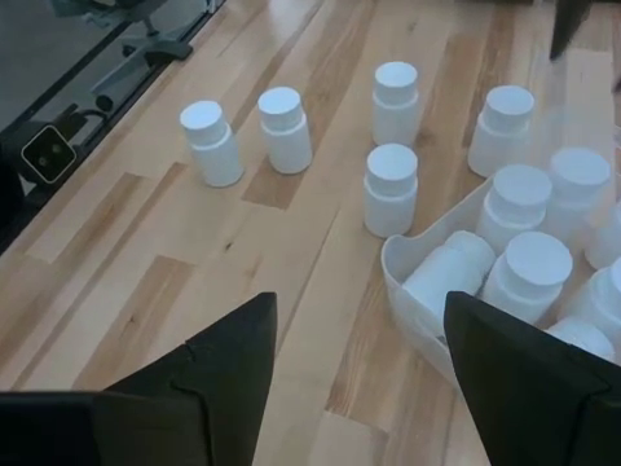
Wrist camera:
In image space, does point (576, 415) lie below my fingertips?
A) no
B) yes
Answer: B
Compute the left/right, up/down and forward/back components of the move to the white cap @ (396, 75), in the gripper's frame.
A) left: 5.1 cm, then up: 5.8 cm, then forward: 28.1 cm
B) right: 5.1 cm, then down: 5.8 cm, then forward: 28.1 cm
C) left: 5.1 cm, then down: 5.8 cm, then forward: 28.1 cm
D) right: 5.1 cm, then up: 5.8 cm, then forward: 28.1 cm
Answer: D
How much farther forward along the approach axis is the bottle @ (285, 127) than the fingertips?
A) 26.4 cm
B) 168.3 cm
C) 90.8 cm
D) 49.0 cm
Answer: A
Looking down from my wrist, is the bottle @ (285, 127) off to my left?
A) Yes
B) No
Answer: A
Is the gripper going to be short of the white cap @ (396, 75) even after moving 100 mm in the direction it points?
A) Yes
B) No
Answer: A
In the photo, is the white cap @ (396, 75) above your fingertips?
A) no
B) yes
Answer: B
